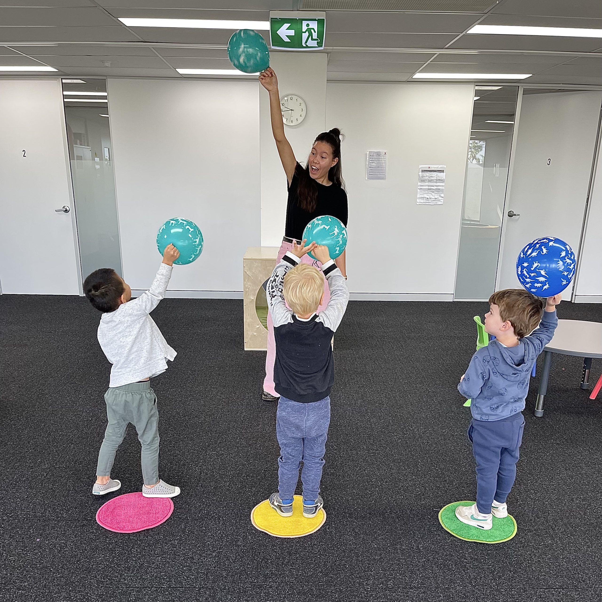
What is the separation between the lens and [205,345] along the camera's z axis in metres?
4.32

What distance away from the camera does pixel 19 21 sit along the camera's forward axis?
3.49 meters

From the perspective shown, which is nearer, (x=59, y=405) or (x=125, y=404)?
(x=125, y=404)

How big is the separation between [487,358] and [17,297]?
19.3ft

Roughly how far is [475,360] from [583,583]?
36.1 inches

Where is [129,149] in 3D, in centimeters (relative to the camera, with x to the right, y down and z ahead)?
(-201, -177, 560)

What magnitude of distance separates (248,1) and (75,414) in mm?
2873

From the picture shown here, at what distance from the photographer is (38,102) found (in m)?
5.53

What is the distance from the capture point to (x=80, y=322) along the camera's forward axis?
497 centimetres

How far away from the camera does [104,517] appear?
6.85 ft

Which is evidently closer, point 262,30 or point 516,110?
point 262,30

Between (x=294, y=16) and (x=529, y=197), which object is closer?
(x=294, y=16)

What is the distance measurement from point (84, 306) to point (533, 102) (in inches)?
230

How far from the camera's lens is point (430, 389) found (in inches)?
138

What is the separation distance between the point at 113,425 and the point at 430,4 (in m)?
3.09

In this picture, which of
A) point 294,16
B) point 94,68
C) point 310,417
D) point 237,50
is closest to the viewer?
point 310,417

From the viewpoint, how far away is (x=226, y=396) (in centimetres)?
330

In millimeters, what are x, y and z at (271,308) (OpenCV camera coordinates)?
(-114, 31, 1863)

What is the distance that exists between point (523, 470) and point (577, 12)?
296 centimetres

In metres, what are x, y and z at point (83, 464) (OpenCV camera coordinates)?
(-1.14, 0.86, 2.50)

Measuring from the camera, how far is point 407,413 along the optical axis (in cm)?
312

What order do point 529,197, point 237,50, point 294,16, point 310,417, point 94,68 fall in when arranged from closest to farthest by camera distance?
1. point 310,417
2. point 237,50
3. point 294,16
4. point 94,68
5. point 529,197

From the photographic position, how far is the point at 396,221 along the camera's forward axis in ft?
19.1
